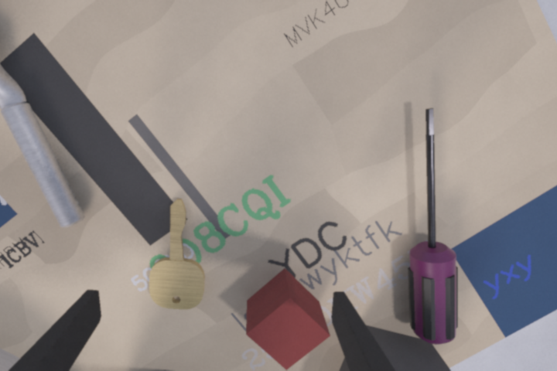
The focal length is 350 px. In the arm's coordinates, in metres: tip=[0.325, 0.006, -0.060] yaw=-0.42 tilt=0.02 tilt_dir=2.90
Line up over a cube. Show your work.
Cube: pixel (285, 320)
Spot straight below the gripper: (223, 263)
Offset right in the picture ≈ 0.027 m
Offset up in the picture ≈ -0.012 m
Picture right, in the arm's axes = (cos(yaw), sin(yaw)) = (cos(-0.42), sin(-0.42)) = (0.913, -0.408)
Picture up, in the arm's axes = (-sin(yaw), cos(yaw)) = (0.408, 0.913)
Move = offset right × picture right + offset up × picture up = 0.027 × (0.913, -0.408) + (-0.012) × (0.408, 0.913) = (0.020, -0.022) m
Target = tip + move = (0.325, 0.006) + (0.020, -0.022) = (0.345, -0.016) m
Length of the move = √(0.020² + (-0.022)²) = 0.030 m
Lined up before moving (within 0.02 m)? 0.030 ≥ 0.02, so no
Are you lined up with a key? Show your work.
Key: pixel (177, 270)
Spot straight below the gripper: (223, 263)
Offset right in the picture ≈ -0.021 m
Offset up in the picture ≈ -0.002 m
Picture right, in the arm's axes = (cos(yaw), sin(yaw)) = (cos(-0.42), sin(-0.42)) = (0.913, -0.408)
Picture up, in the arm's axes = (-sin(yaw), cos(yaw)) = (0.408, 0.913)
Move = offset right × picture right + offset up × picture up = -0.021 × (0.913, -0.408) + (-0.002) × (0.408, 0.913) = (-0.020, 0.007) m
Target = tip + move = (0.325, 0.006) + (-0.020, 0.007) = (0.305, 0.013) m
Length of the move = √((-0.020)² + 0.007²) = 0.021 m
Lined up (within 0.02 m)? 0.021 ≥ 0.02, so no
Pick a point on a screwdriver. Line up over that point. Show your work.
Screwdriver: pixel (432, 269)
Spot straight below the gripper: (223, 263)
Offset right in the picture ≈ 0.086 m
Offset up in the picture ≈ 0.009 m
Picture right, in the arm's axes = (cos(yaw), sin(yaw)) = (cos(-0.42), sin(-0.42)) = (0.913, -0.408)
Picture up, in the arm's axes = (-sin(yaw), cos(yaw)) = (0.408, 0.913)
Move = offset right × picture right + offset up × picture up = 0.086 × (0.913, -0.408) + 0.009 × (0.408, 0.913) = (0.082, -0.027) m
Target = tip + move = (0.325, 0.006) + (0.082, -0.027) = (0.407, -0.021) m
Length of the move = √(0.082² + (-0.027)²) = 0.086 m
Lined up before moving (within 0.02 m)? 0.086 ≥ 0.02, so no
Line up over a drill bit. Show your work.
Drill bit: pixel (18, 116)
Spot straight below the gripper: (223, 263)
Offset right in the picture ≈ -0.079 m
Offset up in the picture ≈ 0.066 m
Picture right, in the arm's axes = (cos(yaw), sin(yaw)) = (cos(-0.42), sin(-0.42)) = (0.913, -0.408)
Picture up, in the arm's axes = (-sin(yaw), cos(yaw)) = (0.408, 0.913)
Move = offset right × picture right + offset up × picture up = -0.079 × (0.913, -0.408) + 0.066 × (0.408, 0.913) = (-0.045, 0.092) m
Target = tip + move = (0.325, 0.006) + (-0.045, 0.092) = (0.280, 0.098) m
Length of the move = √((-0.045)² + 0.092²) = 0.102 m
Lined up before moving (within 0.02 m)? 0.102 ≥ 0.02, so no
